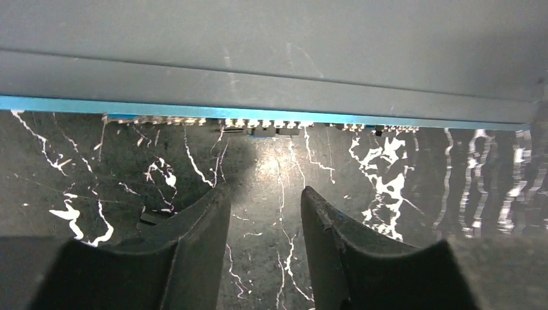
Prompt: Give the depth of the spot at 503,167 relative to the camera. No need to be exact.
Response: 27 cm from the camera.

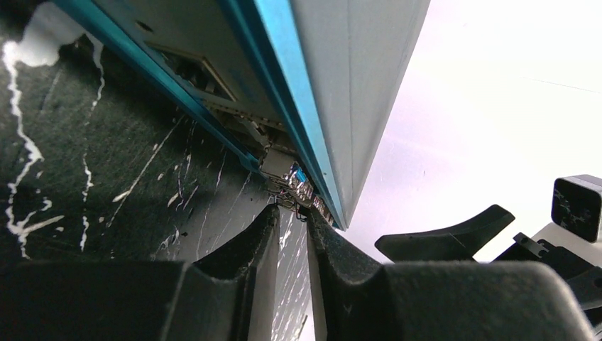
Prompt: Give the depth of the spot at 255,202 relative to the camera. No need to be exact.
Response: 17 cm from the camera.

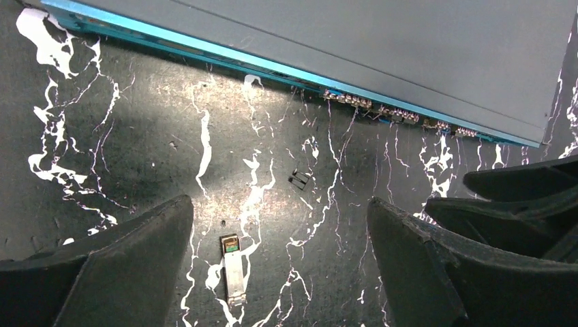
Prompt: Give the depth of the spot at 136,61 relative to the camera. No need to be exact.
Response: 19 cm from the camera.

